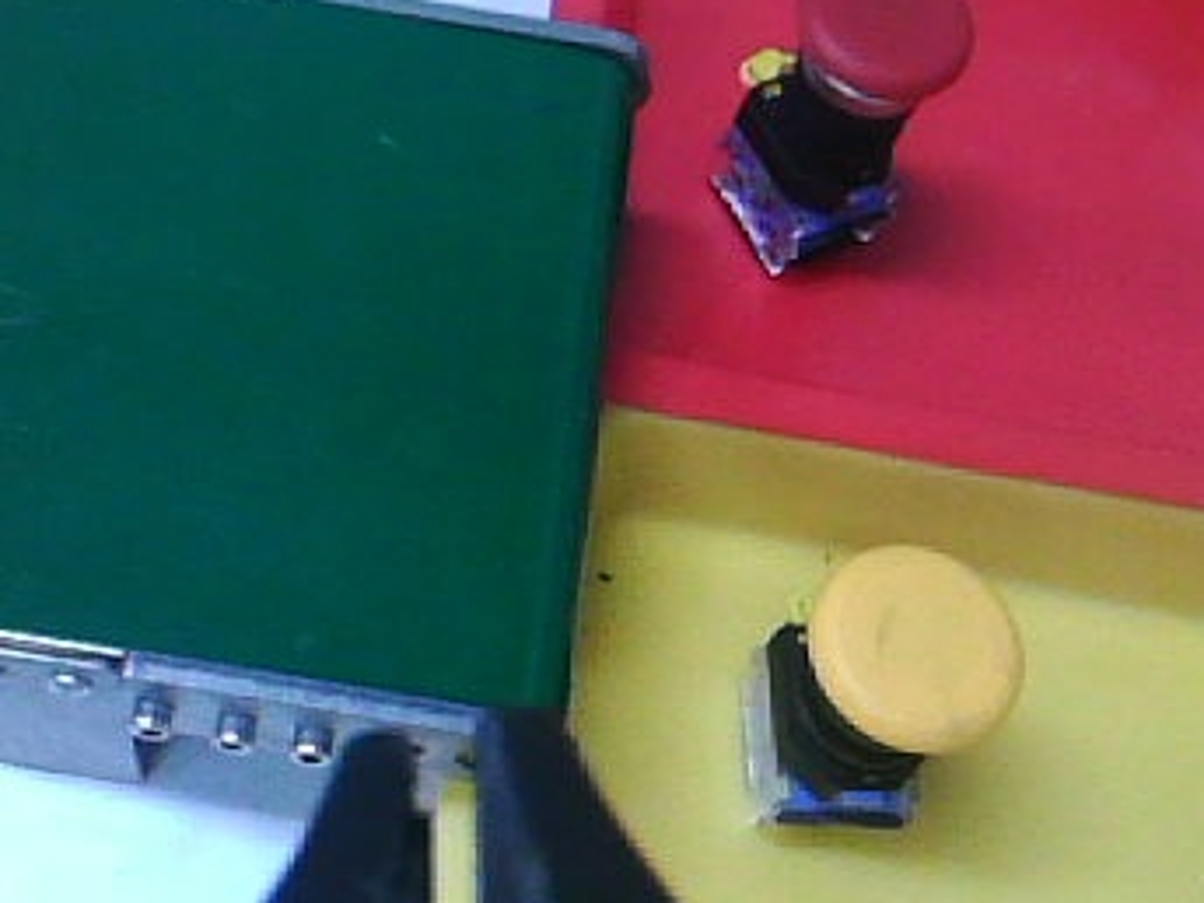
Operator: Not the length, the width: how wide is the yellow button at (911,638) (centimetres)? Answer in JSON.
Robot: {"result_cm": 4}
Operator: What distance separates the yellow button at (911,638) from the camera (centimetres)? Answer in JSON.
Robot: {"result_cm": 31}
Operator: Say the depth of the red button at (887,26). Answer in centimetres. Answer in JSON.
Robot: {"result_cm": 37}
